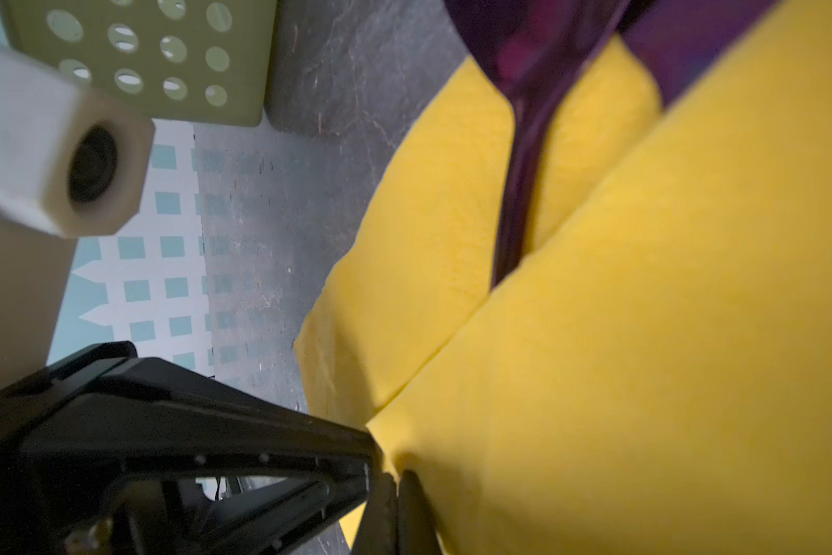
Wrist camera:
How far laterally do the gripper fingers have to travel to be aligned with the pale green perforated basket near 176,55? Left: 8.5 cm.
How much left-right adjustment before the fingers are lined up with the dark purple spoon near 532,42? Right: 2.1 cm.
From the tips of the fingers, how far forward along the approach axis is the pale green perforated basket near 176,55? 10.1 cm.
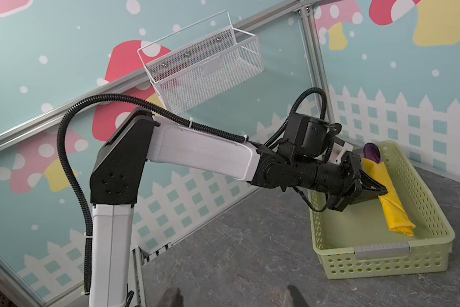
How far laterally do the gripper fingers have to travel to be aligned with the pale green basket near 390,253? Right: 25.3 cm.
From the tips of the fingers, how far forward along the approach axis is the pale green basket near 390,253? 24.7 cm.
